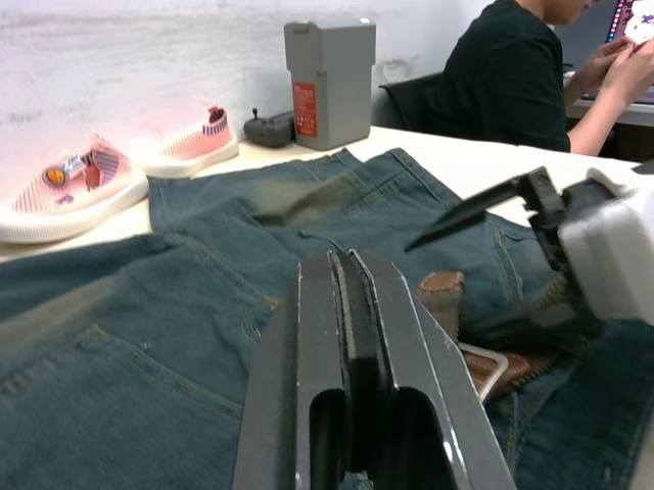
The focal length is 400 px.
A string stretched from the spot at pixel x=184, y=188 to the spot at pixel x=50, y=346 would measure 11 inches.
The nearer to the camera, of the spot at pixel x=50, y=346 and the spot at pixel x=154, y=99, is the spot at pixel x=50, y=346.
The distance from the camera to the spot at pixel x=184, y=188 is 19 inches.
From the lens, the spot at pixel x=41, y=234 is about 15 inches away.
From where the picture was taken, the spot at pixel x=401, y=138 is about 27 inches away.
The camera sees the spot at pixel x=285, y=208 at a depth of 17 inches.
